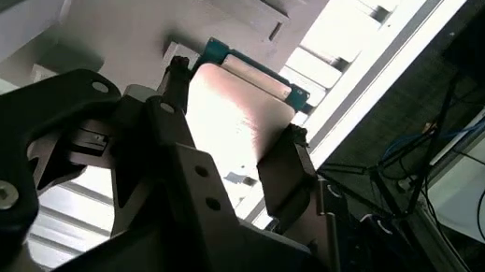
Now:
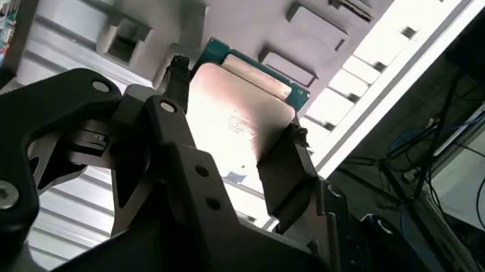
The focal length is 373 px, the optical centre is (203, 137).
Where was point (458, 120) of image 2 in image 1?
[457, 125]
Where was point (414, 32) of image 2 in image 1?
[388, 13]
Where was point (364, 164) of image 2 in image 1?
[353, 173]
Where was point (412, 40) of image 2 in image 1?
[385, 25]
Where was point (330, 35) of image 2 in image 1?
[261, 17]
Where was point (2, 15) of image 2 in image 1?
out of view
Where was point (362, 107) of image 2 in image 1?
[319, 121]
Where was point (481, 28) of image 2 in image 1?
[482, 24]
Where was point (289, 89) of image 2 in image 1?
moved
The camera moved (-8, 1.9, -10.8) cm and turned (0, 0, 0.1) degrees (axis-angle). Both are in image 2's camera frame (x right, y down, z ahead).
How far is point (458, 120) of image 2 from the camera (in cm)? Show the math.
In image 1: (457, 125)
Lens distortion: small
Corrected for the turn = (457, 125) rotated by (0, 0, -0.1) degrees = (457, 125)
Parallax in y = 125 - 120 = 5 px, too small to triangulate
Depth by eye ~ 129.3 cm
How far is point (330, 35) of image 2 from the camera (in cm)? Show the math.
In image 1: (261, 17)
Lens distortion: small
Corrected for the turn = (261, 17) rotated by (0, 0, -0.1) degrees = (261, 17)
Parallax in x = 261 - 330 = -69 px
Pixels from centre = 261 - 203 = 58 px
Depth = (focal length * move right - pixels from centre * move ahead) / parallax = (373 * (-8) - 58 * (-10.8)) / (-69) = (-2984 - (-626.4)) / (-69) = -2357.6 / (-69) = 34.2 cm
